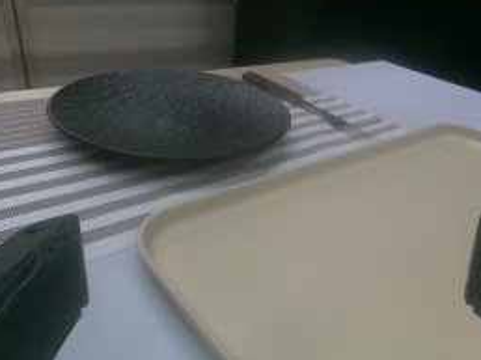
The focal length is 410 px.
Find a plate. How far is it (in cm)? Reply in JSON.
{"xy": [153, 114], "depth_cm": 37.8}
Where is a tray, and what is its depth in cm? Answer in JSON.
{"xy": [308, 263], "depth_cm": 23.2}
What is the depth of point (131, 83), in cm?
41.6
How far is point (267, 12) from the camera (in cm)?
152.2
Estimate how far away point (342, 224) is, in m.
0.27
